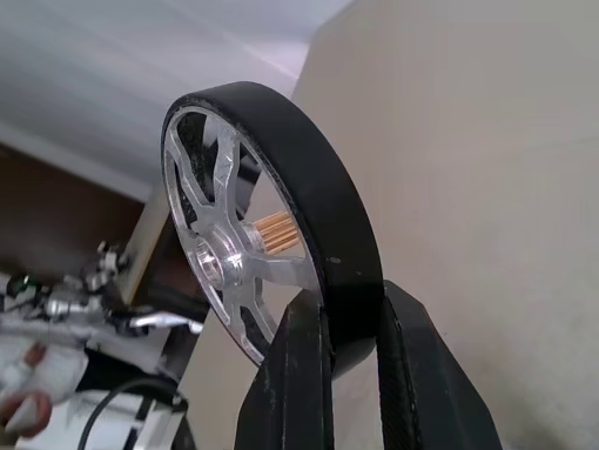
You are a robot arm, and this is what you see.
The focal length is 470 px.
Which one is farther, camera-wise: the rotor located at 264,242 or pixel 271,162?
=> rotor located at 264,242
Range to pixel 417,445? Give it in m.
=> 0.063
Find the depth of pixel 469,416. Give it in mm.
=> 66
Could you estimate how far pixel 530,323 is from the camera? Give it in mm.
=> 268
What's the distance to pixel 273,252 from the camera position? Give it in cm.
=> 13.0
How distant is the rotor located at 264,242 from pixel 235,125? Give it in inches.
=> 1.7
